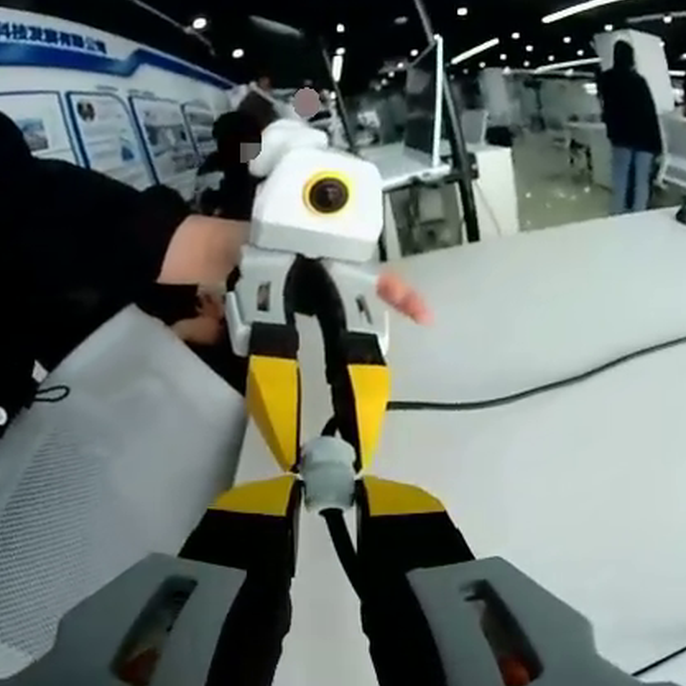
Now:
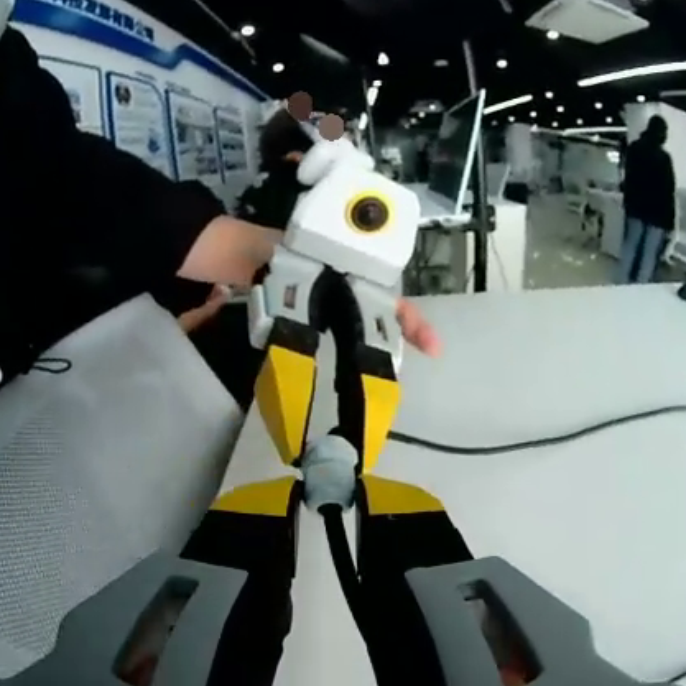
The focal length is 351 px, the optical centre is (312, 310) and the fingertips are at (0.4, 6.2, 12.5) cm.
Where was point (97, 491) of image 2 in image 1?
[116, 504]
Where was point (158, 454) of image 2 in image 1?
[169, 457]
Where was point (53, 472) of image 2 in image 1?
[71, 494]
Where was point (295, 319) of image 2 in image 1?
[271, 322]
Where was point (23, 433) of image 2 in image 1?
[35, 466]
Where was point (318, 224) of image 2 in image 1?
[279, 215]
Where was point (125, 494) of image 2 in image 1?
[143, 501]
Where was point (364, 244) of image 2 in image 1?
[329, 226]
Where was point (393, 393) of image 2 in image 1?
[384, 378]
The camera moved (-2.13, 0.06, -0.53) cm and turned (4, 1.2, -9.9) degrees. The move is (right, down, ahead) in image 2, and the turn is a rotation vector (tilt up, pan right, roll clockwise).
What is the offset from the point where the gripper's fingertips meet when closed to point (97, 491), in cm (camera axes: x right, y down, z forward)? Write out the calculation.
Match in image 1: (116, 504)
Lens distortion: too large to triangulate
Depth ≈ 21.7 cm
Right of the camera ≈ -17.3 cm
Down from the camera ≈ 14.6 cm
From the fingertips = (right, down, depth) − fingertips = (-17.3, 14.6, 21.7) − (0.4, 6.2, 12.5) = (-17.7, 8.4, 9.2) cm
Between the fingers? no
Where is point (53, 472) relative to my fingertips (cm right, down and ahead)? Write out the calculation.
Match in image 1: (71, 494)
Lens distortion: too large to triangulate
Depth ≈ 19.3 cm
Right of the camera ≈ -19.9 cm
Down from the camera ≈ 12.5 cm
From the fingertips = (right, down, depth) − fingertips = (-19.9, 12.5, 19.3) − (0.4, 6.2, 12.5) = (-20.3, 6.3, 6.8) cm
Between the fingers? no
